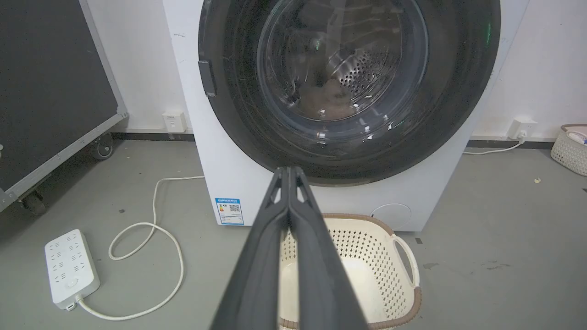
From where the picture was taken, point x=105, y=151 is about 1042mm away.
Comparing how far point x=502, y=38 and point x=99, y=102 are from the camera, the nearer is point x=502, y=38.
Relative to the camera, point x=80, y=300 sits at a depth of 514mm.
